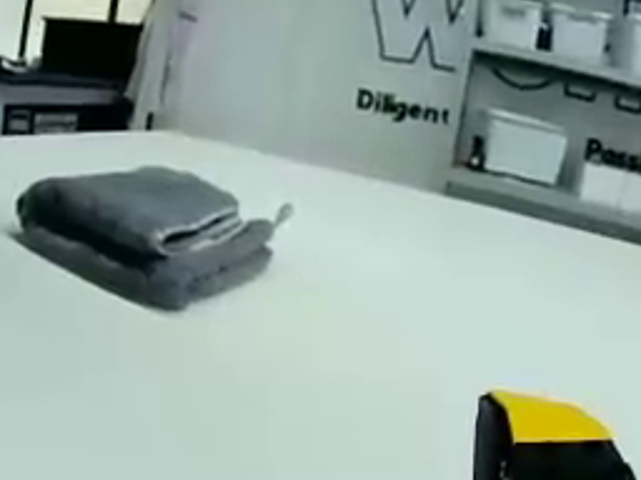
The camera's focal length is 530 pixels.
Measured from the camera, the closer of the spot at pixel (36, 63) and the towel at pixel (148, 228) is the towel at pixel (148, 228).
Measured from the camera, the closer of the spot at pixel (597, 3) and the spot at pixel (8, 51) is the spot at pixel (597, 3).
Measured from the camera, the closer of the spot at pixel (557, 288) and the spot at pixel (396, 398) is the spot at pixel (396, 398).
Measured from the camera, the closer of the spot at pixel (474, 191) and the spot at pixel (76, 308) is the spot at pixel (76, 308).
